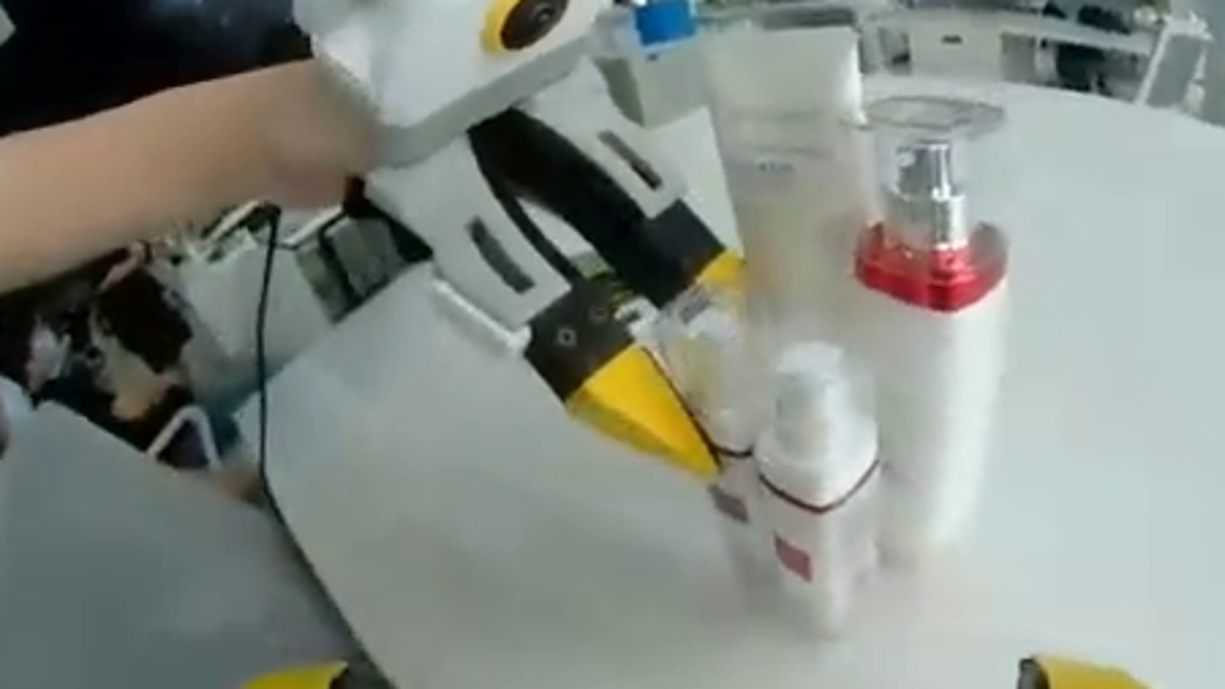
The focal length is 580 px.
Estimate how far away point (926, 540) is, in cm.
20.0
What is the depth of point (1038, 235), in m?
0.379
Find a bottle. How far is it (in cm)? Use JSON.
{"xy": [820, 442], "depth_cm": 14.0}
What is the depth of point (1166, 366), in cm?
24.9
